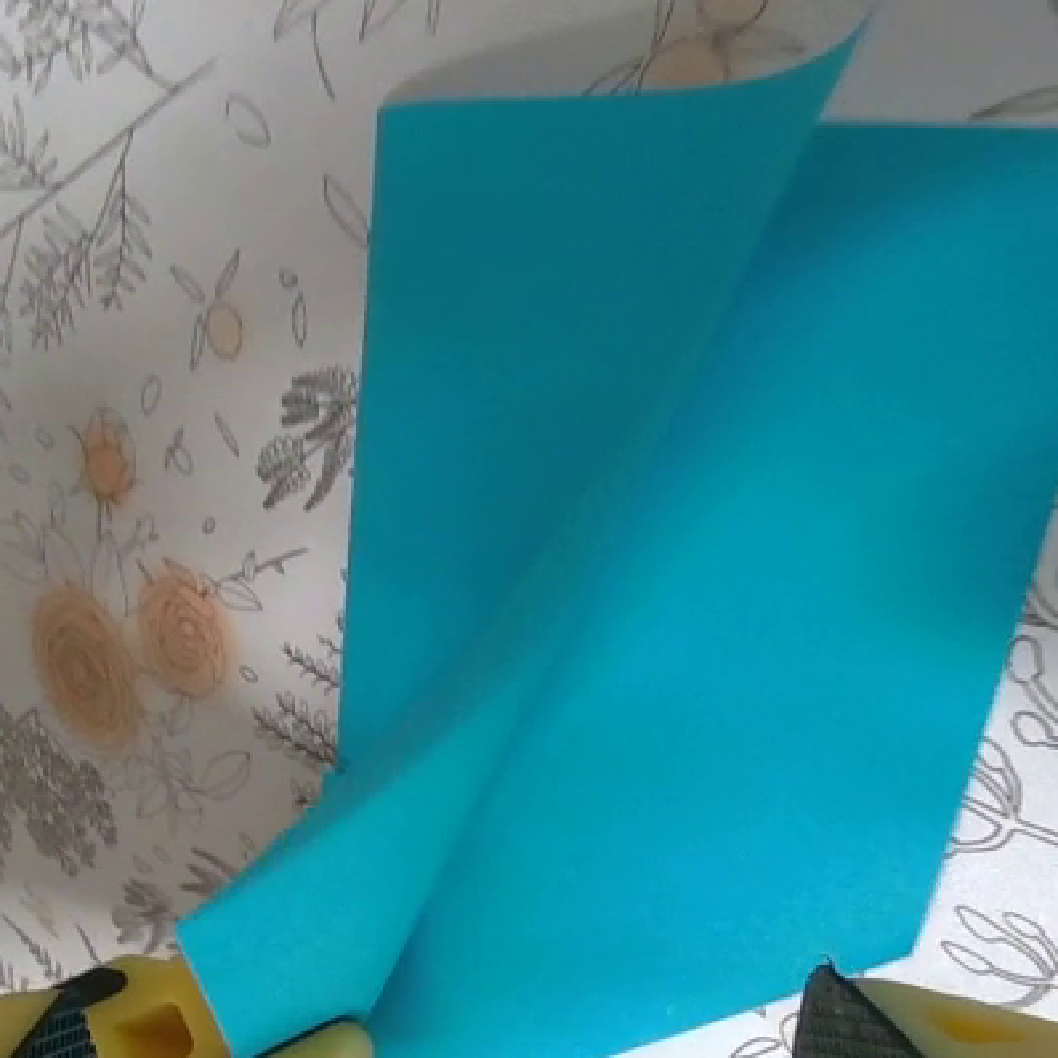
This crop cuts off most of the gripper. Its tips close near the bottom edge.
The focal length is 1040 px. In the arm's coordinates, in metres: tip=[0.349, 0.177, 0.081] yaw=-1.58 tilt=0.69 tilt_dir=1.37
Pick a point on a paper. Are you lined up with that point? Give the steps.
Paper: at (729, 370)
Spot straight below the gripper: (744, 777)
Error right in the picture ≈ -0.004 m
Error up in the picture ≈ 0.054 m
Picture right, in the arm's axes = (cos(yaw), sin(yaw)) = (cos(-1.58), sin(-1.58)) = (-0.009, -1.000)
Picture up, in the arm's axes = (-sin(yaw), cos(yaw)) = (1.000, -0.009)
Move = error right × picture right + error up × picture up = -0.004 × (-0.009, -1.000) + 0.054 × (1.000, -0.009) = (0.054, 0.004) m
Target = tip + move = (0.349, 0.177) + (0.054, 0.004) = (0.403, 0.181) m
Distance to move = √(0.054² + 0.004²) = 0.054 m
Lined up (within 0.02 m)? 0.054 ≥ 0.02, so no
